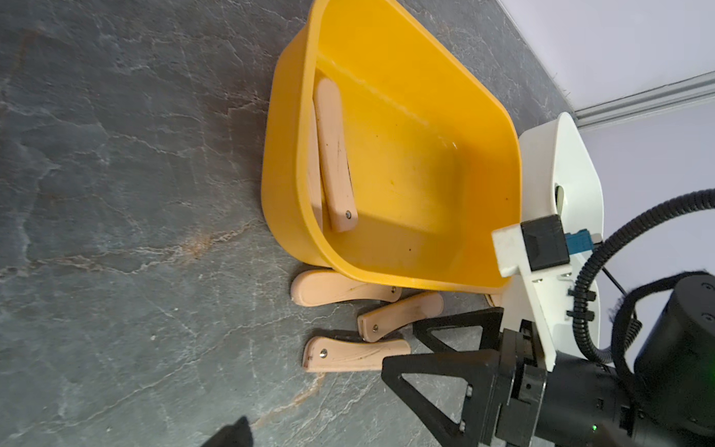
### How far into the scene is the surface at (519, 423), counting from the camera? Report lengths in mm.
173 mm.

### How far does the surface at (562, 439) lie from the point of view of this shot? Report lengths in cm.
17.8 cm.

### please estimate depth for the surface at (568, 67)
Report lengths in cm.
61.8 cm.

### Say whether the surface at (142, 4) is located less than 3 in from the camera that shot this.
Nope.

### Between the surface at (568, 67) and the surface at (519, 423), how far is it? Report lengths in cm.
65.8 cm.

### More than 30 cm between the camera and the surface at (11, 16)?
Nope.

